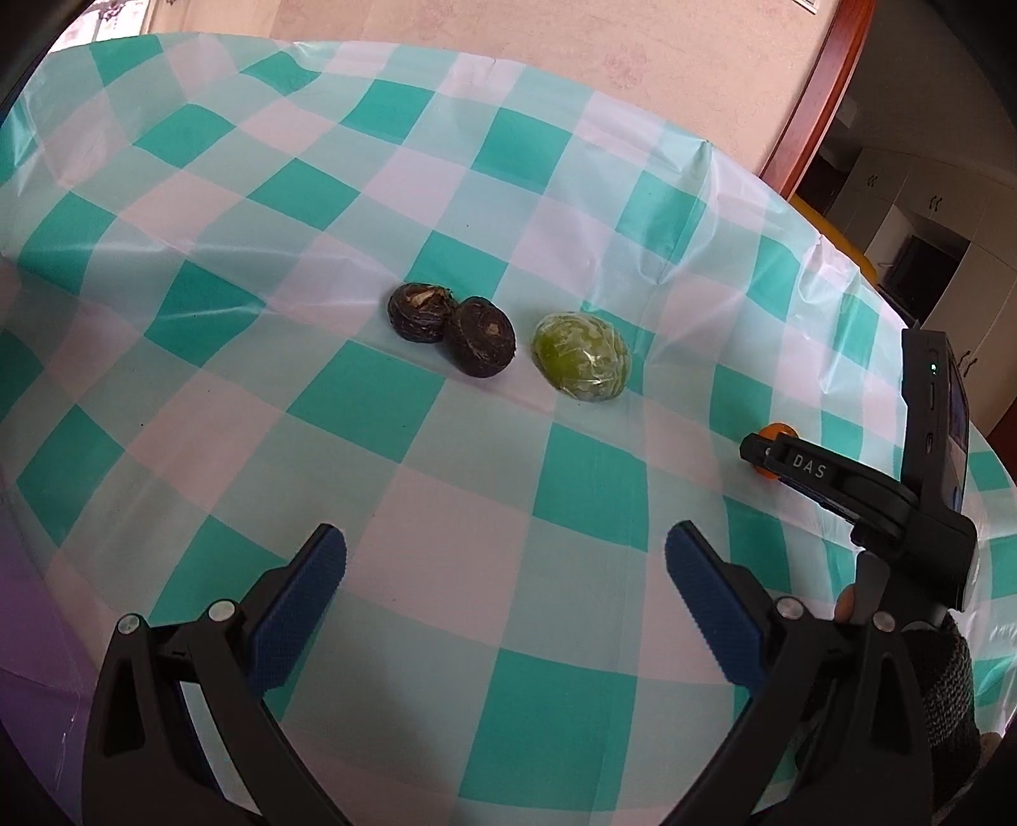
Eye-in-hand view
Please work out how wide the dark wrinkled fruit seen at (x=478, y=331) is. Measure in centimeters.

~3.9cm

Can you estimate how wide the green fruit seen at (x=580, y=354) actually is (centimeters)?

~5.9cm

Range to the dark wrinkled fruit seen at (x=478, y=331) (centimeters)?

~19.3cm

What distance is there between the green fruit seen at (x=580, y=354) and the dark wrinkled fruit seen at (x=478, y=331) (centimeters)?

~5.7cm

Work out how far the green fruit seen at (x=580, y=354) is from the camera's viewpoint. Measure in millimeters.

~208mm

